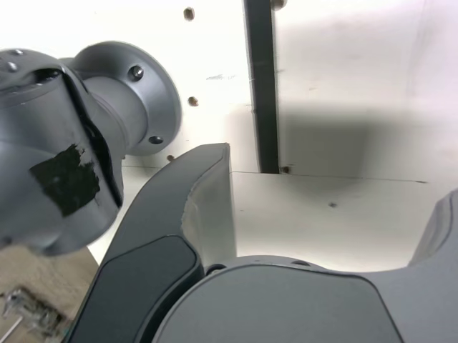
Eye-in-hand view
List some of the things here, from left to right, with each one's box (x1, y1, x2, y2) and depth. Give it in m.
1. metal mechanical part: [0, 42, 181, 255], 0.159 m
2. metal mechanical part: [2, 287, 71, 342], 2.806 m
3. black strip: [64, 67, 123, 207], 0.186 m
4. black strip: [244, 0, 279, 174], 0.195 m

